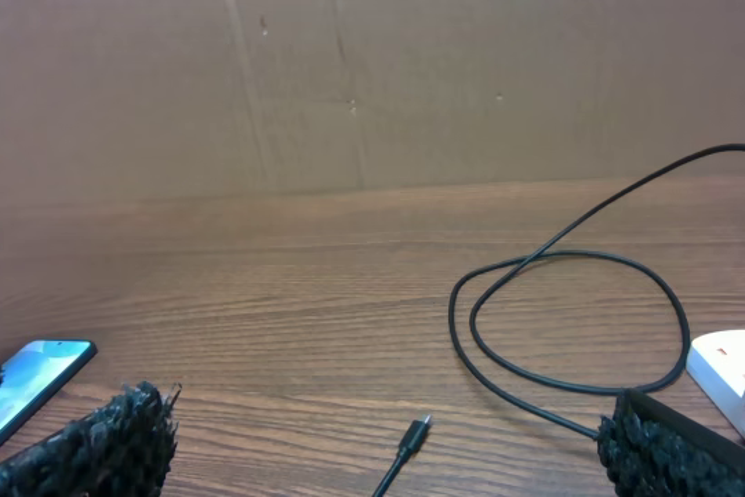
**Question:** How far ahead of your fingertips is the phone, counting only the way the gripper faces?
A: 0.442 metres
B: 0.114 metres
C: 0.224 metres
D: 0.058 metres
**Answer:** C

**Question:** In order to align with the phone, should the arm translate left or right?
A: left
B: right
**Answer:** A

